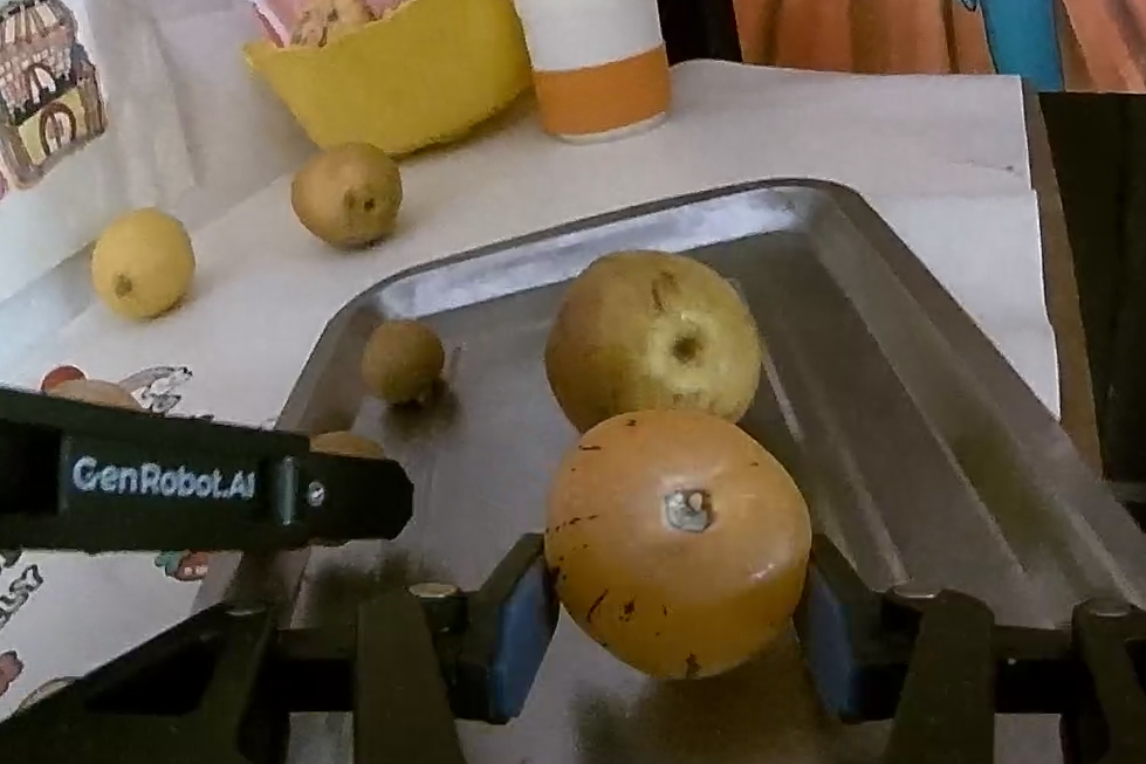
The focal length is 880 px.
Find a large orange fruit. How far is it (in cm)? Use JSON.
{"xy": [680, 532], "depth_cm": 12.0}
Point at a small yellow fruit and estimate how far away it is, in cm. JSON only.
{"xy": [141, 259], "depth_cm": 36.3}
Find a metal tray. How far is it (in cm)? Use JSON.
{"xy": [928, 459], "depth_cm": 20.0}
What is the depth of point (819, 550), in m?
0.128
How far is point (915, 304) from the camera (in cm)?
23.5
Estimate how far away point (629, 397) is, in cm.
19.2
